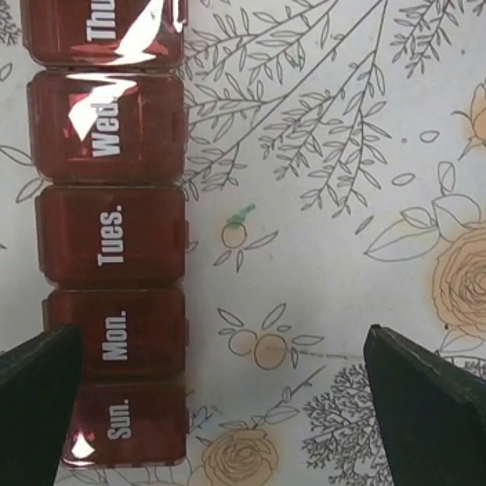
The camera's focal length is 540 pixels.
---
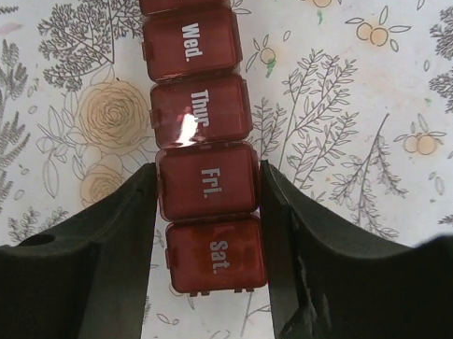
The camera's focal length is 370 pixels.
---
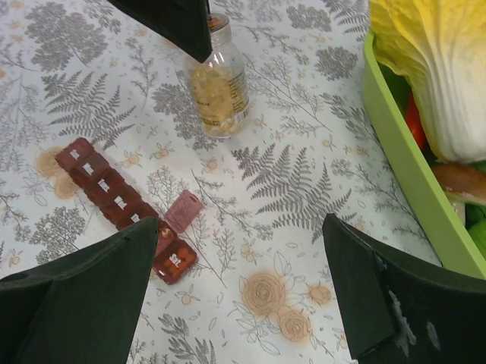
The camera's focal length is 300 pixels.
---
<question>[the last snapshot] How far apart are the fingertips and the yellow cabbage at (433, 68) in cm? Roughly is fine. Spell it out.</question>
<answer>twenty-five centimetres</answer>
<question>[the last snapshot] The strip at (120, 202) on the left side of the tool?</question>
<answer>yes</answer>
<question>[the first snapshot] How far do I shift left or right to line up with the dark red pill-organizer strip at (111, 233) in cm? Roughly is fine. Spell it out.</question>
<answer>left: three centimetres</answer>
